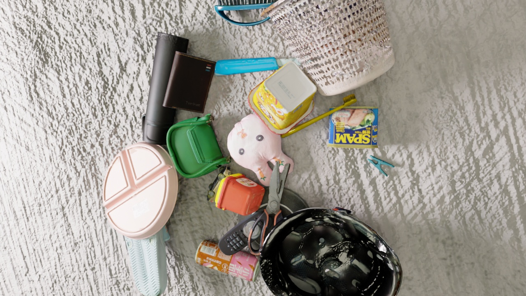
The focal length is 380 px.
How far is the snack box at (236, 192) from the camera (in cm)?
82.2
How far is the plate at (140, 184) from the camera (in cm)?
87.3
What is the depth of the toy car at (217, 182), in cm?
86.3
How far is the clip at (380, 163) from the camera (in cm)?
79.1
